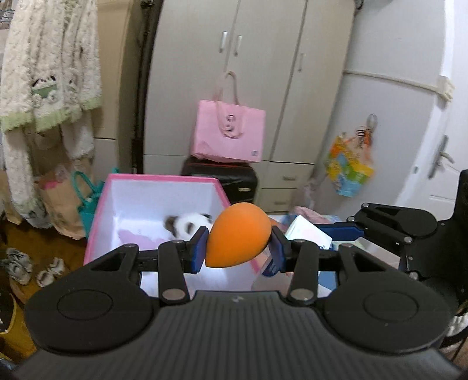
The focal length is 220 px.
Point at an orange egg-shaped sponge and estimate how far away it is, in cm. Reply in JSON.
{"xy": [241, 232], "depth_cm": 13.0}
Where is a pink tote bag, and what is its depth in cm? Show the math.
Position in the image: (228, 134)
Edge pixels: (197, 113), (264, 122)
Apparent size = √((264 − 197)² + (122 − 113)²) = 68 px
True size ≈ 31.0 cm
Distance from the camera = focal length × true size ÷ apparent size = 220 × 31.0 ÷ 68 = 100.3 cm
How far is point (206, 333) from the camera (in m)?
0.044
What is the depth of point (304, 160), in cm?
130.8
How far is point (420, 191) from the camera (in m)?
0.739
